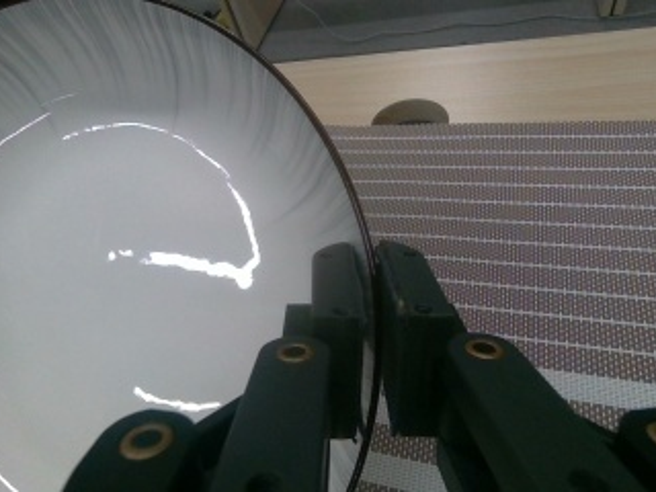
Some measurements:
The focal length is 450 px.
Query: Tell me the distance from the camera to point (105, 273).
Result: Point (105, 273) sits 15.8 centimeters from the camera.
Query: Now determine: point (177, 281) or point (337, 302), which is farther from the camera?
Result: In this photo, of point (177, 281) and point (337, 302), the more distant one is point (177, 281).
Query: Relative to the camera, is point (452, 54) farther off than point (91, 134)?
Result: yes
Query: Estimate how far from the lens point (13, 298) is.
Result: The scene depth at point (13, 298) is 15.9 centimeters.
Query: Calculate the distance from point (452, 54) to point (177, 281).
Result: The segment joining point (452, 54) and point (177, 281) has a length of 26.9 centimeters.
